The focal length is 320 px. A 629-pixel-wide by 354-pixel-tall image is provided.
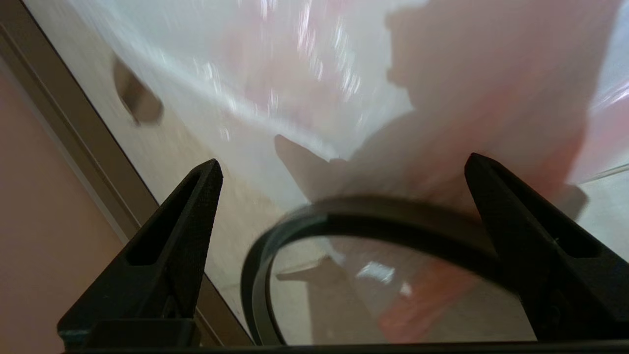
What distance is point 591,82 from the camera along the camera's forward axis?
13.2 centimetres

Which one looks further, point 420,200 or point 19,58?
point 19,58

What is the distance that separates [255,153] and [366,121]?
95 millimetres

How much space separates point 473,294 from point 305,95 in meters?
0.161

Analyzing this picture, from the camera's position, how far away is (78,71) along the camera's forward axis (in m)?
0.316

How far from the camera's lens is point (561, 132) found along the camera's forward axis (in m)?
0.144

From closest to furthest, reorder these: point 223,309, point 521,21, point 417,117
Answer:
point 521,21
point 417,117
point 223,309

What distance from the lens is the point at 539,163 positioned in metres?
0.154

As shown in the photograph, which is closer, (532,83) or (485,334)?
(532,83)

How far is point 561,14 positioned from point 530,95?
0.033 metres

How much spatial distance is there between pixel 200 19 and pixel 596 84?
0.222 m

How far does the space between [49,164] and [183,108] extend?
0.146 meters

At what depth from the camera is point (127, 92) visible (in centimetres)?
28.9

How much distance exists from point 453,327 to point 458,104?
0.478 feet

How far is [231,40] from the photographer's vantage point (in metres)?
0.210

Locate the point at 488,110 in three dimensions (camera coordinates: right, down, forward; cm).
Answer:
(8.6, -3.4, 15.6)

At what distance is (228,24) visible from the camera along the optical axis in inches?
8.08

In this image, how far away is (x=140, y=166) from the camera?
336 millimetres

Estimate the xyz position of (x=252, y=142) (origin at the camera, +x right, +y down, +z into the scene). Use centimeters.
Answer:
(-4.7, -2.9, 24.2)

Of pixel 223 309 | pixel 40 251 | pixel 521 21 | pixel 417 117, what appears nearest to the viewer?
pixel 521 21

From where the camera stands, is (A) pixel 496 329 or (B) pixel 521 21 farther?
(A) pixel 496 329

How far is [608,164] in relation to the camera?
0.467ft

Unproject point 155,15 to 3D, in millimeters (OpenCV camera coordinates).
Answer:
(-116, -120, 231)
